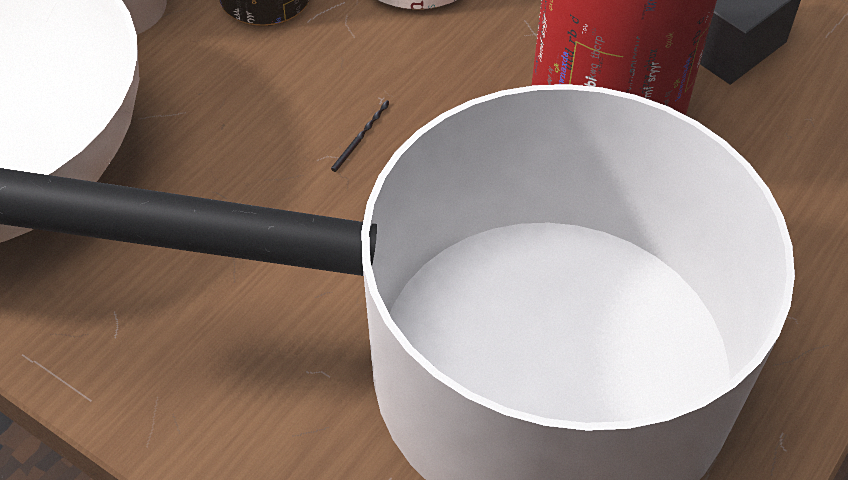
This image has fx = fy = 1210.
Quick one: depth of the pot at (521, 280)? Answer in millimetres. A rough figure will do. Format: JSON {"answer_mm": 576}
Is the spot at (697, 94) nearer to the point the photo was taken from than the spot at (796, 315)? Format: JSON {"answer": false}
What's the camera's distance to the spot at (603, 406)? Answer in millimetres. A rough figure will do. Format: JSON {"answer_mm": 535}
Checking: how far is the spot at (491, 214) from my camera right now? Answer in millimetres. A rough figure will do. Format: JSON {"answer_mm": 585}
Report the depth value at the spot at (611, 438). Answer in millimetres. A rough figure will do. Format: JSON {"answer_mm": 431}
Find the distance between the spot at (492, 293) and the camera. Answer in millimetres. A rough figure will do. Format: JSON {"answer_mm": 571}
Estimate the distance between the camera and the spot at (434, 170). Answer in millimetres. A rough figure will do. Format: JSON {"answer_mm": 534}
